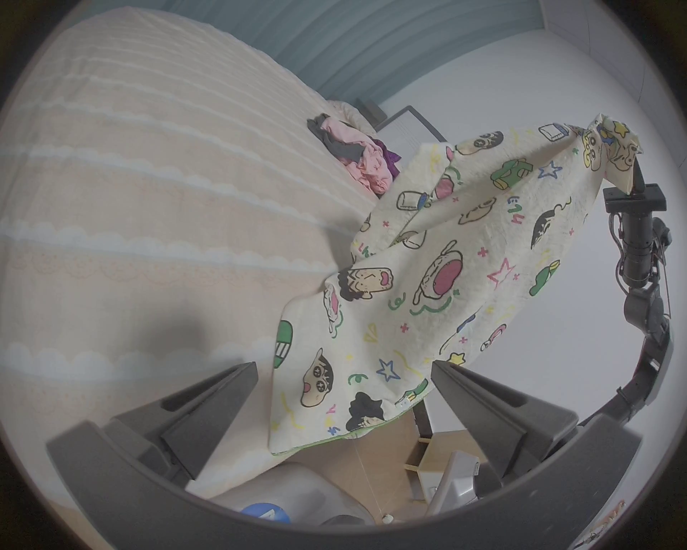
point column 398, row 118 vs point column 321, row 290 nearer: Point column 321, row 290
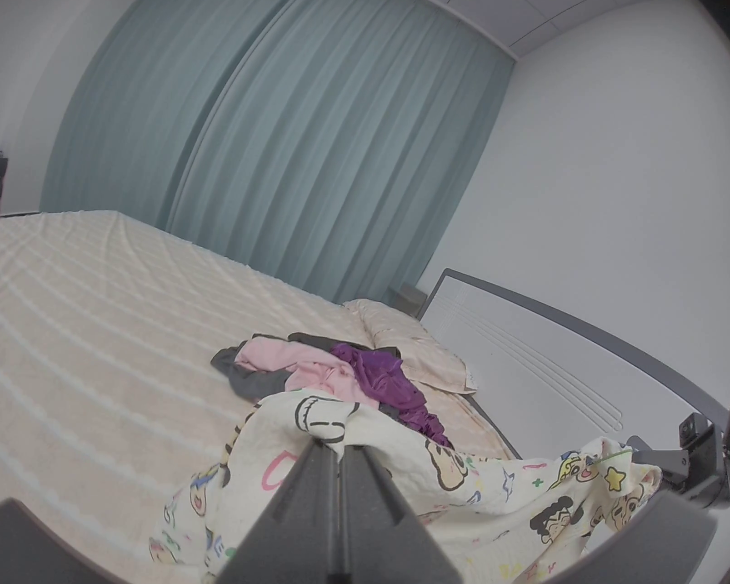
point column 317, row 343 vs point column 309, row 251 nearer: Point column 317, row 343
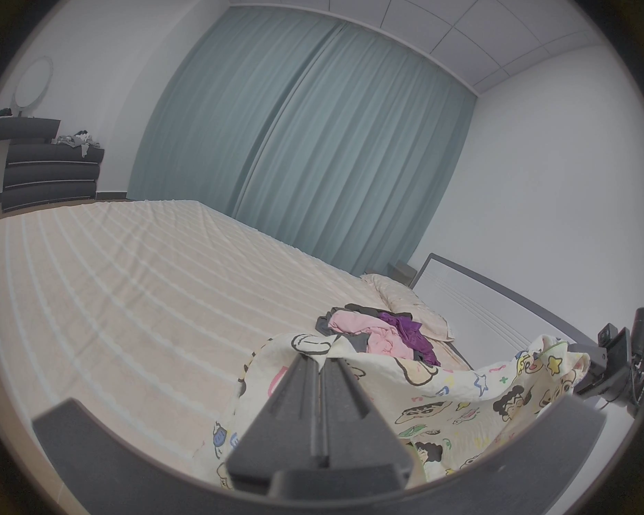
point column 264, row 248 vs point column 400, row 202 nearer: Point column 264, row 248
